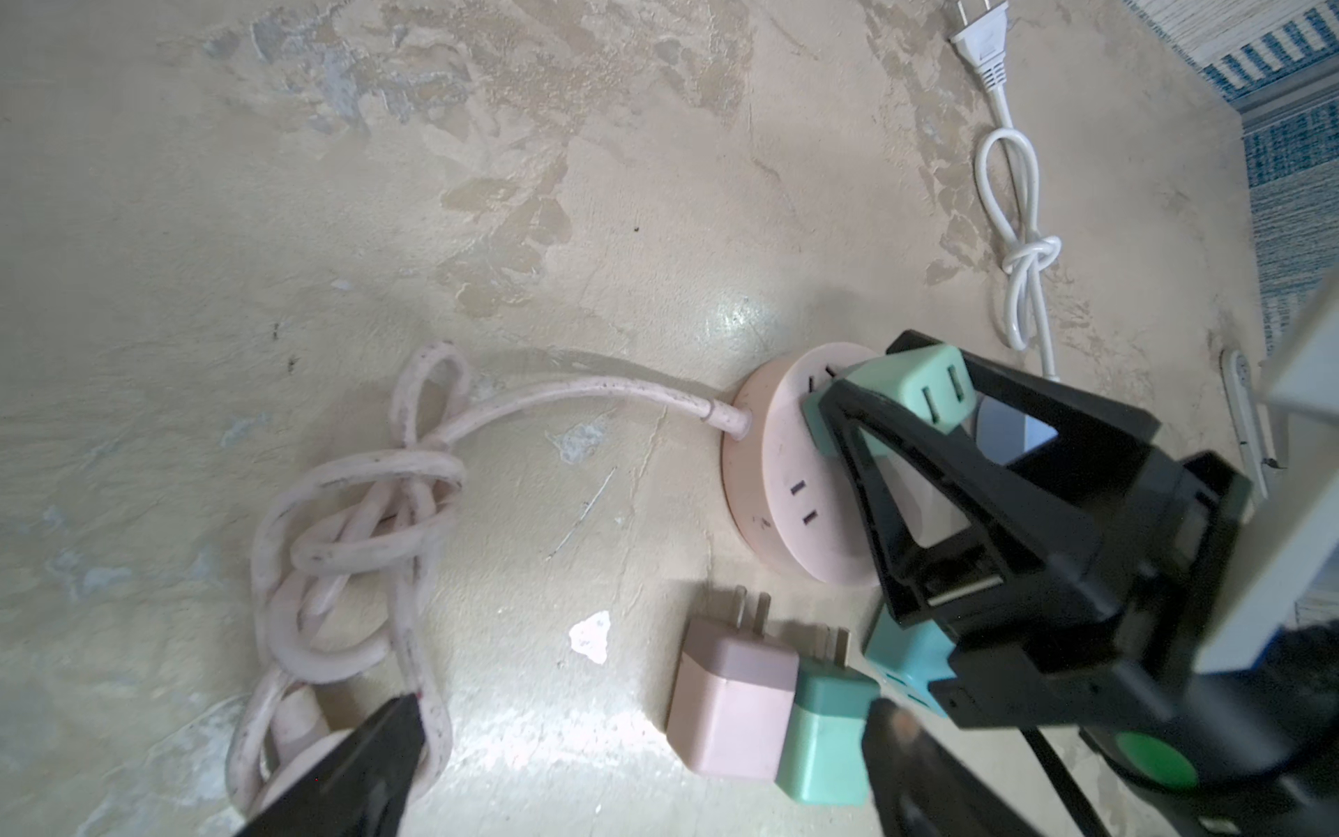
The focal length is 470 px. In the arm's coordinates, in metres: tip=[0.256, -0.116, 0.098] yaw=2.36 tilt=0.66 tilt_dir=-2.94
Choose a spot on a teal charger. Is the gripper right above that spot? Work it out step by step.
Teal charger: at (905, 651)
Where the gripper would land: (543, 567)
Gap right in the image ≈ 0.161 m
Gap up in the image ≈ -0.047 m
Image right, in the arm's axes = (cos(yaw), sin(yaw)) = (cos(2.36), sin(2.36)) = (-0.710, 0.704)
Image up, in the arm's axes = (-sin(yaw), cos(yaw)) = (-0.704, -0.710)
Move = gap right × image right + gap up × image up = 0.161 × (-0.710, 0.704) + (-0.047) × (-0.704, -0.710) = (-0.081, 0.147) m
New position = tip + move = (0.256, -0.116) + (-0.081, 0.147) = (0.175, 0.031) m
Distance to move = √((-0.081)² + 0.147²) = 0.168 m
Lined up (within 0.02 m)? 0.168 ≥ 0.02, so no
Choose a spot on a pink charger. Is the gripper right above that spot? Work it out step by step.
Pink charger: at (732, 702)
Where the gripper would land: (543, 567)
Gap right in the image ≈ 0.063 m
Gap up in the image ≈ -0.045 m
Image right, in the arm's axes = (cos(yaw), sin(yaw)) = (cos(2.36), sin(2.36)) = (-0.710, 0.704)
Image up, in the arm's axes = (-sin(yaw), cos(yaw)) = (-0.704, -0.710)
Move = gap right × image right + gap up × image up = 0.063 × (-0.710, 0.704) + (-0.045) × (-0.704, -0.710) = (-0.013, 0.076) m
New position = tip + move = (0.256, -0.116) + (-0.013, 0.076) = (0.243, -0.040) m
Distance to move = √((-0.013)² + 0.076²) = 0.077 m
Lined up (within 0.02 m)? 0.077 ≥ 0.02, so no
